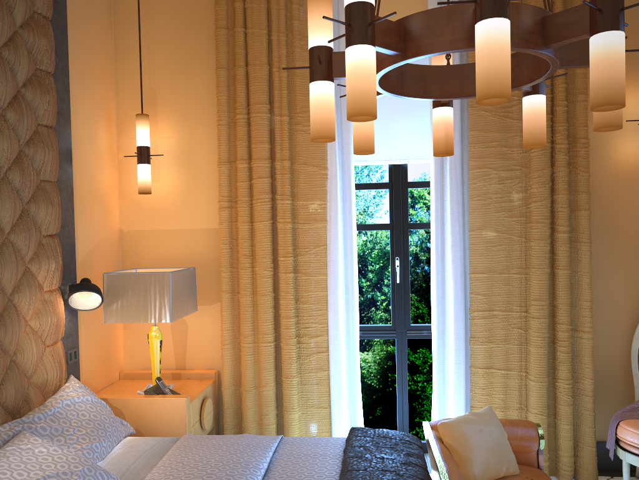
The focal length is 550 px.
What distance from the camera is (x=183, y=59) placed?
390 centimetres

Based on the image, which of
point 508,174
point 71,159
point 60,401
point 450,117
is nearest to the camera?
point 450,117

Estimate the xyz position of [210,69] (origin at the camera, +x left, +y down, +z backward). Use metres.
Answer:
(0.76, -1.28, -3.88)

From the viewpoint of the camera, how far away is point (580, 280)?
139 inches

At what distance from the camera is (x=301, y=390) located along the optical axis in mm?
3747

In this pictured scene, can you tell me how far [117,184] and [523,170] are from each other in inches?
110

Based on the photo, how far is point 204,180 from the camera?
3.91 m

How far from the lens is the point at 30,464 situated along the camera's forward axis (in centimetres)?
226

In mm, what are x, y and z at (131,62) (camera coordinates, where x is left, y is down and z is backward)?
(1337, -1340, -3931)

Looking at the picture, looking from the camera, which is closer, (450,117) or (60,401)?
(450,117)

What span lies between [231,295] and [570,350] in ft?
7.30

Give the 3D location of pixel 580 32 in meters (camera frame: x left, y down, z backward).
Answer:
(-0.74, -0.62, -1.56)

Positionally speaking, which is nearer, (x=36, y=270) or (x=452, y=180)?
(x=36, y=270)

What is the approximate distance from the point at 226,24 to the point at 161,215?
138cm

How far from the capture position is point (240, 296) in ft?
12.1

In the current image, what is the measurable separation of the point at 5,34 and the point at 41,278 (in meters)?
1.20

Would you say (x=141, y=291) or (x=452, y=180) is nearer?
(x=141, y=291)

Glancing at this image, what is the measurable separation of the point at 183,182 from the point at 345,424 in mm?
2015

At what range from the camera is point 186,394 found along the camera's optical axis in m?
3.51

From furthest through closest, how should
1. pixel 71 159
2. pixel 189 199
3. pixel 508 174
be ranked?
pixel 189 199 > pixel 508 174 > pixel 71 159

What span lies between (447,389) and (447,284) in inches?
28.1

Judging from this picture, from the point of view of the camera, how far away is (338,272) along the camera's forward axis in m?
3.68

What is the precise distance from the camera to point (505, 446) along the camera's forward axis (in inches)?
108
